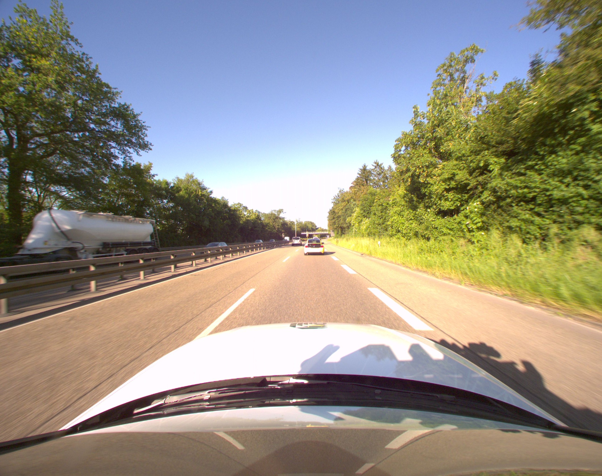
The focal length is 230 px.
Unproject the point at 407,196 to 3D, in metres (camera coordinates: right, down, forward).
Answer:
(8.13, -3.10, 17.89)

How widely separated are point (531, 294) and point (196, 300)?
306 inches

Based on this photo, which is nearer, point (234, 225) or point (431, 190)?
point (431, 190)

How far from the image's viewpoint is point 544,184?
7.75m

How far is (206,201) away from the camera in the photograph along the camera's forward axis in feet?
154

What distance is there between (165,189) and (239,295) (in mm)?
42554

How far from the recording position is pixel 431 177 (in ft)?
47.2

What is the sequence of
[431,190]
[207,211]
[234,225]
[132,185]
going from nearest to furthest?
[431,190], [132,185], [207,211], [234,225]

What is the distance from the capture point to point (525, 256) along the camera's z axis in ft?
22.8

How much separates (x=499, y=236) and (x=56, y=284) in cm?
1511

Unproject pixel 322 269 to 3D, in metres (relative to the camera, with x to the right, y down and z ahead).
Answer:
(0.79, 1.55, 10.69)

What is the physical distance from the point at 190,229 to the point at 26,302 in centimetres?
3932

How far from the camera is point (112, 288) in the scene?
7509mm

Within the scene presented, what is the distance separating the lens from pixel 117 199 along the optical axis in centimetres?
3001

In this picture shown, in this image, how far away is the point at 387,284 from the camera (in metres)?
7.36

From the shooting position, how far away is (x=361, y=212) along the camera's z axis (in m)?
35.8

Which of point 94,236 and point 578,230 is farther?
point 94,236

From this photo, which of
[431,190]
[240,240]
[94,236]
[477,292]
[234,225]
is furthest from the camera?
[240,240]

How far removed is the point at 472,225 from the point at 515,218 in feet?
6.96

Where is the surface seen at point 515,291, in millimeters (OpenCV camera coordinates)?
(5106, 1309, 5475)

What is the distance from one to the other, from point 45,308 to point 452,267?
1165 centimetres

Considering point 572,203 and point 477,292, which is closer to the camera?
point 477,292

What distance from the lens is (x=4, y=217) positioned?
10.7 meters
